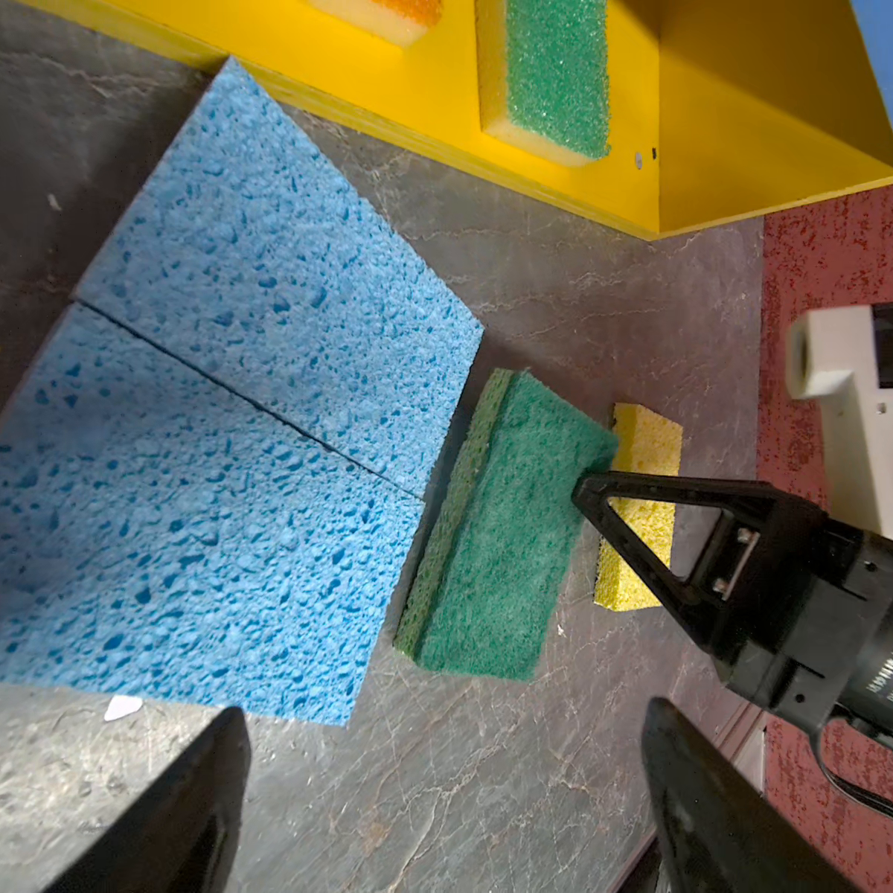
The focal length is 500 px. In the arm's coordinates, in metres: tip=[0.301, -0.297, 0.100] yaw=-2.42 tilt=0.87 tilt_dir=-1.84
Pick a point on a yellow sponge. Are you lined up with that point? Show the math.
Yellow sponge: pixel (653, 438)
Spot straight below the gripper: (258, 622)
Gap right in the picture ≈ 0.257 m
Gap up in the picture ≈ 0.045 m
Picture right, in the arm's axes = (cos(yaw), sin(yaw)) = (cos(-2.42), sin(-2.42)) = (-0.751, -0.661)
Picture up, in the arm's axes = (-sin(yaw), cos(yaw)) = (0.661, -0.751)
Move = gap right × picture right + gap up × picture up = 0.257 × (-0.751, -0.661) + 0.045 × (0.661, -0.751) = (-0.163, -0.204) m
New position = tip + move = (0.301, -0.297) + (-0.163, -0.204) = (0.138, -0.501) m
Distance to move = √((-0.163)² + (-0.204)²) = 0.261 m
Lined up (within 0.02 m)? 0.261 ≥ 0.02, so no
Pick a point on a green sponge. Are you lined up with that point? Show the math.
Green sponge: pixel (508, 522)
Spot straight below the gripper: (258, 622)
Gap right in the picture ≈ 0.103 m
Gap up in the picture ≈ 0.016 m
Picture right, in the arm's axes = (cos(yaw), sin(yaw)) = (cos(-2.42), sin(-2.42)) = (-0.751, -0.661)
Picture up, in the arm's axes = (-sin(yaw), cos(yaw)) = (0.661, -0.751)
Move = gap right × picture right + gap up × picture up = 0.103 × (-0.751, -0.661) + 0.016 × (0.661, -0.751) = (-0.067, -0.080) m
New position = tip + move = (0.301, -0.297) + (-0.067, -0.080) = (0.234, -0.377) m
Distance to move = √((-0.067)² + (-0.080)²) = 0.104 m
Lined up (within 0.02 m)? 0.104 ≥ 0.02, so no
